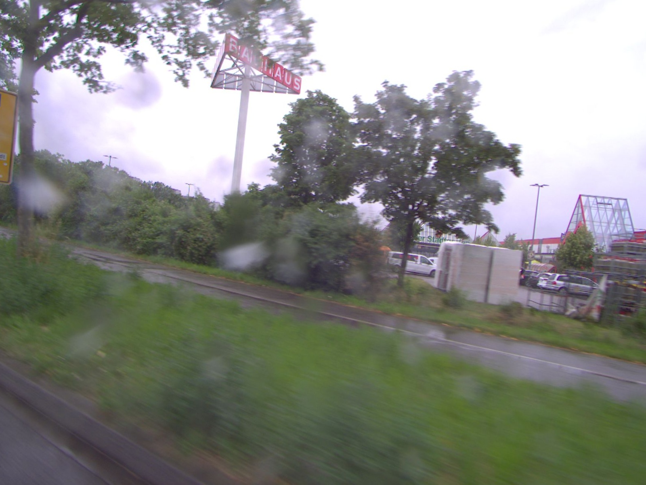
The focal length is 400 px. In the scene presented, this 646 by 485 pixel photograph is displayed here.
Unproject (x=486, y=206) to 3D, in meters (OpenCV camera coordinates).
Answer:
(5.85, -1.25, 14.14)

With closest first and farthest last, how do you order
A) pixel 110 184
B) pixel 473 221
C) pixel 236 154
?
pixel 473 221
pixel 110 184
pixel 236 154

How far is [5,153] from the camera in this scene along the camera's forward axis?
46.9 feet

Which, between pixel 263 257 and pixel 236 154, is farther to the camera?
pixel 236 154

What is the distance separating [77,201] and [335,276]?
17021 millimetres

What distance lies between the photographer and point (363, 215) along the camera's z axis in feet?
39.0

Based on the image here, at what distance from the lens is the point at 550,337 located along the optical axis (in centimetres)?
842

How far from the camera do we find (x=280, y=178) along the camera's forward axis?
2199 cm

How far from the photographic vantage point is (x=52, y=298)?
18.1 ft

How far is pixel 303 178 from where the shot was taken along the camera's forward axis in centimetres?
2446

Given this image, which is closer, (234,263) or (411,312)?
(411,312)

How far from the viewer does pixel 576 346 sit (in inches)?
314

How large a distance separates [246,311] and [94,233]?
16919 mm

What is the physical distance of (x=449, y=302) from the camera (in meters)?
11.1

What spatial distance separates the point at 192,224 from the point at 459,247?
12.8 metres

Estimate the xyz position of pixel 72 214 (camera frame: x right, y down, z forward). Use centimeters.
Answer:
(-1336, -144, 2160)

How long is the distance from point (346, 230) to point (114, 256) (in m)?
10.4

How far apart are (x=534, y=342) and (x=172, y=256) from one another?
1361 centimetres

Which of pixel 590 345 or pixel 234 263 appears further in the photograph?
pixel 234 263

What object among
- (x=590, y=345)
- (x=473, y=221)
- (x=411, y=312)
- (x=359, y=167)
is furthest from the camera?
(x=473, y=221)

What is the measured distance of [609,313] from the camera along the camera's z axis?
1358cm

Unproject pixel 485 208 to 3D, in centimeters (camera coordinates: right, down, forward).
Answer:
(685, -137, 1663)

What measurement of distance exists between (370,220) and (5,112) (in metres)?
13.1
